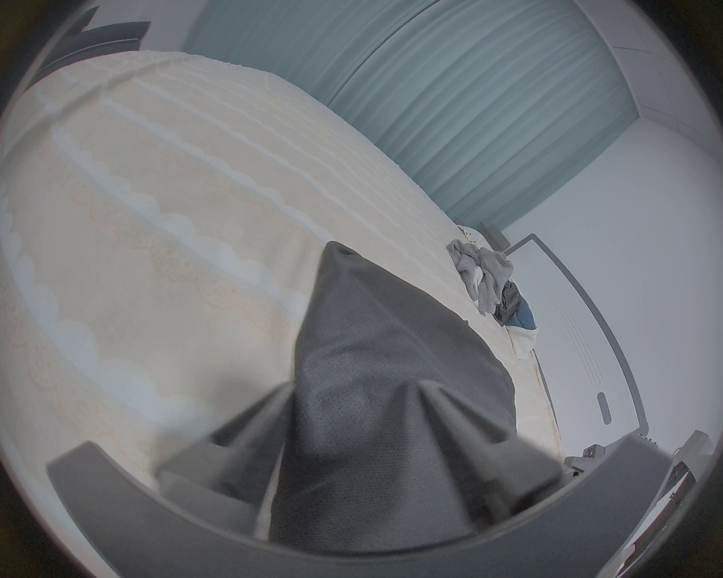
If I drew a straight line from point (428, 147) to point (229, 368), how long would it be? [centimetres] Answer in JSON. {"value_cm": 158}
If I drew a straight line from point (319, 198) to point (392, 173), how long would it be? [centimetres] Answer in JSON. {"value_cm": 58}
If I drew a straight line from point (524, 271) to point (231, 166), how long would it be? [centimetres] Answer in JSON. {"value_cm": 157}
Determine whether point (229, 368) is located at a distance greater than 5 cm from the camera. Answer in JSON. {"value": true}
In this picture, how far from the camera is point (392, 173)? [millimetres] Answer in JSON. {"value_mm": 648}
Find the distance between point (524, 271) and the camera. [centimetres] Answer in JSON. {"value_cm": 110}
